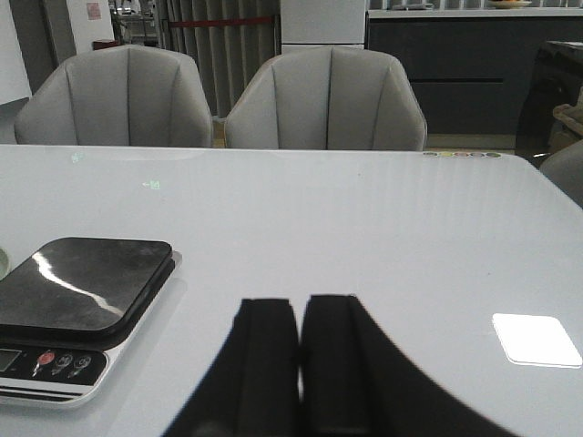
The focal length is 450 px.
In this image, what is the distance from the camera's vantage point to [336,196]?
0.68 m

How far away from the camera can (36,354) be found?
34.1 centimetres

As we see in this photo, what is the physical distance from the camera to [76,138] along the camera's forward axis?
1197 mm

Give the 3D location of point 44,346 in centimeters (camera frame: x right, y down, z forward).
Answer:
(-18.9, 10.7, 34.9)

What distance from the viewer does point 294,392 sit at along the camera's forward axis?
0.08 m

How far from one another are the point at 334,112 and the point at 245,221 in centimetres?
64.3

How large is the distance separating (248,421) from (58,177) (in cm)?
80.1

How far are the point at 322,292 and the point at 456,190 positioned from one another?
1.127 ft

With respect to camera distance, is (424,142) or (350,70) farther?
(350,70)

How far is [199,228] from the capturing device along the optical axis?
1.910ft

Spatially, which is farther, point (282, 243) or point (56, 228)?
point (56, 228)

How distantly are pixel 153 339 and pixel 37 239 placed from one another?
0.894ft

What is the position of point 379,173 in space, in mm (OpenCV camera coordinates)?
(154, -59, 761)

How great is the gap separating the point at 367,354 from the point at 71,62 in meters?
1.31

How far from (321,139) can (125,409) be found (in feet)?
3.07

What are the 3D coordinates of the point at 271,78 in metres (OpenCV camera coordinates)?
(-0.043, -0.329, 1.146)

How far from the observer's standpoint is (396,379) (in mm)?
76

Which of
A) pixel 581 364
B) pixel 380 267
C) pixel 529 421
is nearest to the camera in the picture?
pixel 529 421

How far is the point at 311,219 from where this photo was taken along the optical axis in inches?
23.72

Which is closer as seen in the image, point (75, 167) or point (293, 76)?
point (75, 167)

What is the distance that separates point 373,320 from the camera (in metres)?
0.10

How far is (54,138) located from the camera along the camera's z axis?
115.9cm

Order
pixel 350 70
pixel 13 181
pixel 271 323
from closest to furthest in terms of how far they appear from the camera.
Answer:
pixel 271 323 < pixel 13 181 < pixel 350 70
